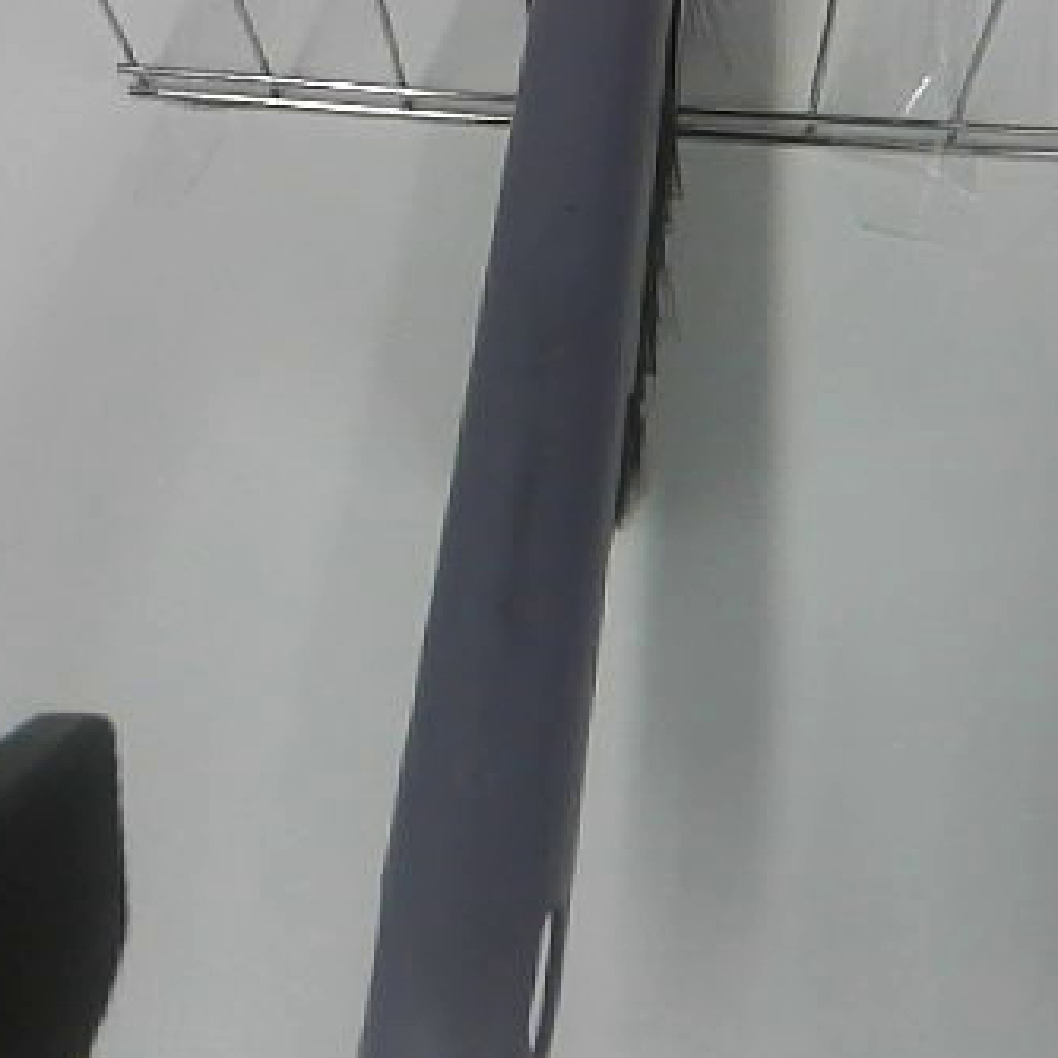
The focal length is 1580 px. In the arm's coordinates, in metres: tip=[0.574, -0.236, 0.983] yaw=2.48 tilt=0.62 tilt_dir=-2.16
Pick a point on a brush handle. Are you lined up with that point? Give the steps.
Brush handle: at (476, 879)
Where the gripper would land if lowered straight down: (640, 830)
Offset right in the picture ≈ -0.022 m
Offset up in the picture ≈ -0.007 m
Picture right, in the arm's axes = (cos(yaw), sin(yaw)) = (cos(2.48), sin(2.48)) = (-0.789, 0.614)
Picture up, in the arm's axes = (-sin(yaw), cos(yaw)) = (-0.614, -0.789)
Move = offset right × picture right + offset up × picture up = -0.022 × (-0.789, 0.614) + (-0.007) × (-0.614, -0.789) = (0.022, -0.008) m
New position = tip + move = (0.574, -0.236) + (0.022, -0.008) = (0.596, -0.244) m
Distance to move = √(0.022² + (-0.008)²) = 0.023 m
Lined up (within 0.02 m)? 0.023 ≥ 0.02, so no
